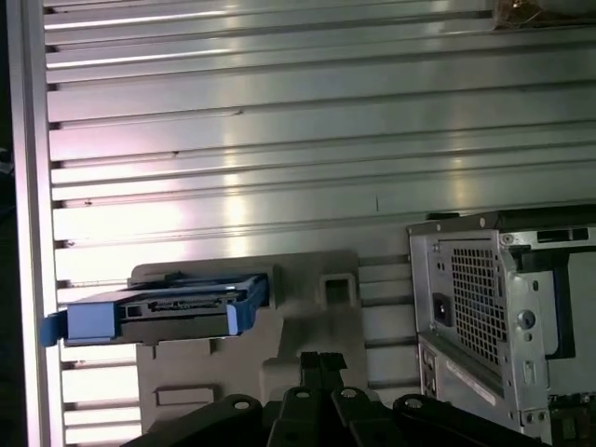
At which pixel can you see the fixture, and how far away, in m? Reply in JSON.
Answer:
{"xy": [307, 279], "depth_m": 0.356}

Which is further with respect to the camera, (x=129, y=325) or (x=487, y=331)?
(x=487, y=331)

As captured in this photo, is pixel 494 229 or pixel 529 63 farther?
pixel 529 63

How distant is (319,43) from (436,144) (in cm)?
15.6

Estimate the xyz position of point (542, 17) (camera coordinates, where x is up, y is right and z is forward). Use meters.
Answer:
(0.208, 0.244, 0.361)

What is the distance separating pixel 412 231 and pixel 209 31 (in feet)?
0.937

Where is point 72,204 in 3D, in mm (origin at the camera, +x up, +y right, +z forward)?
(24, -229, 375)

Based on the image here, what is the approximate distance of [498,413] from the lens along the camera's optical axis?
0.206 m

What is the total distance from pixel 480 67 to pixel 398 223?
180 millimetres

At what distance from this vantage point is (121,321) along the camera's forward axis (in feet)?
0.676

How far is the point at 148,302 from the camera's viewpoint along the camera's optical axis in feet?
0.684

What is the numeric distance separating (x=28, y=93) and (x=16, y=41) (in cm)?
5.4

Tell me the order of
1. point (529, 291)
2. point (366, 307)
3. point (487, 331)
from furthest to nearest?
point (366, 307) → point (487, 331) → point (529, 291)

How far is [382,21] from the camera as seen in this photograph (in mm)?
373

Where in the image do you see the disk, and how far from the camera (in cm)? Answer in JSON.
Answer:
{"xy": [167, 307], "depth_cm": 20.8}

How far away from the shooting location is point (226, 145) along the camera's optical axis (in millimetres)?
370

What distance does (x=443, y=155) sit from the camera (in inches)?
14.42

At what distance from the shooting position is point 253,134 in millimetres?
370

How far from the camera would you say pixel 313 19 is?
374 mm
